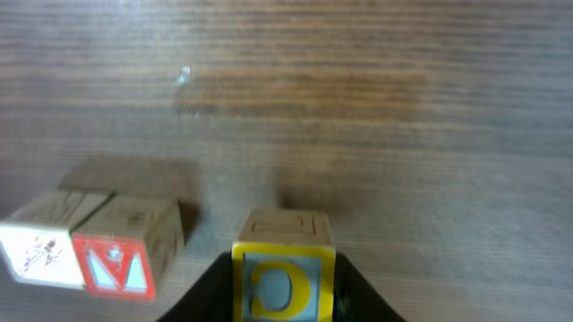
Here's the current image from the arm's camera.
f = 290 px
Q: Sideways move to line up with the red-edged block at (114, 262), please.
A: 0.065 meters to the left to line up with the red-edged block at (114, 262).
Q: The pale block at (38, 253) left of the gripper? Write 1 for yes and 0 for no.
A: 1
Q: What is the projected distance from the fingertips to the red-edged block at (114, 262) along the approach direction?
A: Around 0.011 meters forward.
